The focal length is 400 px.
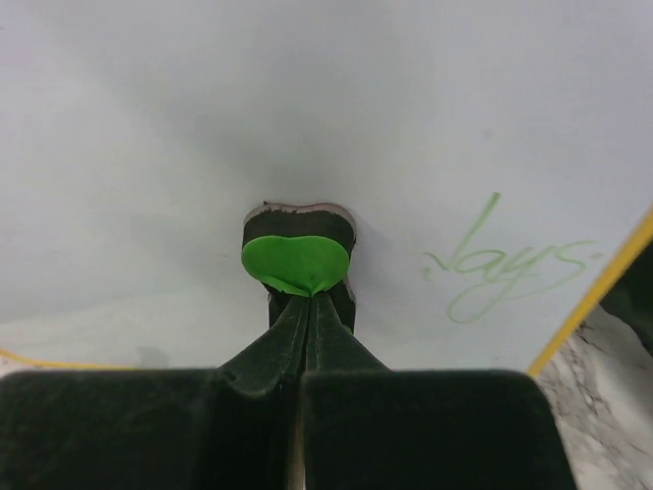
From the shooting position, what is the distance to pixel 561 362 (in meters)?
0.26

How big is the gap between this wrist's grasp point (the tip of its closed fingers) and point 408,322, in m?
0.07

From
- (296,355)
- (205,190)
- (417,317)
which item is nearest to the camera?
(296,355)

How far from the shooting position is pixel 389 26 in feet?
0.32

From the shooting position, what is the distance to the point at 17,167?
0.458ft

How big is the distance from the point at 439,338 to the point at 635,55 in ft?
0.46

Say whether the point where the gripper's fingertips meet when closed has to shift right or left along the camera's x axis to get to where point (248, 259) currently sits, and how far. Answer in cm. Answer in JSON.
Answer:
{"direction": "left", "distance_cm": 2.1}

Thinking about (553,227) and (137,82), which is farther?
(553,227)

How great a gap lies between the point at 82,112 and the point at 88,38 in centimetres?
2.5

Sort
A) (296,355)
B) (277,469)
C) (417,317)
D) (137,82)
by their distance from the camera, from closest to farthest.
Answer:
1. (277,469)
2. (296,355)
3. (137,82)
4. (417,317)

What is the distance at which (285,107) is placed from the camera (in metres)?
0.12

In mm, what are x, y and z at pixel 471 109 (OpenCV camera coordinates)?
(41, -39, 114)

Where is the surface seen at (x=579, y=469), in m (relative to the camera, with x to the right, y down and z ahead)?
(0.167, 0.149, 0.265)

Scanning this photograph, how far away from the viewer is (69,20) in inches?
4.00

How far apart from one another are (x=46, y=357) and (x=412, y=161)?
0.932ft

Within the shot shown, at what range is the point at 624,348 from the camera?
0.26 m

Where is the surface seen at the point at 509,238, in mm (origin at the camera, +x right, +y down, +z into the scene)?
(67, -3, 148)

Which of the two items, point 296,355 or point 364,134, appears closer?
point 296,355

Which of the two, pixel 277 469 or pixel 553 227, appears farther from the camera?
pixel 553 227

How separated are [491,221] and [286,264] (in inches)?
2.94

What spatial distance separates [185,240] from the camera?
15.9cm

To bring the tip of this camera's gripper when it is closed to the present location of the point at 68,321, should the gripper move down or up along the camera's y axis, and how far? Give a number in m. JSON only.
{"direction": "down", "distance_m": 0.022}

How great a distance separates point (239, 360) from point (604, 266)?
0.14 metres

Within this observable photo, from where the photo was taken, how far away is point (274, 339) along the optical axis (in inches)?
3.85

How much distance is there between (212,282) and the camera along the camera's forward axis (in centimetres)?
18.1

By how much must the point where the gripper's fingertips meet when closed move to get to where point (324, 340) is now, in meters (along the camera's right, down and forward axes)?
(0.005, 0.003, -0.053)

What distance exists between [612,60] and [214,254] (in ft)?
0.48
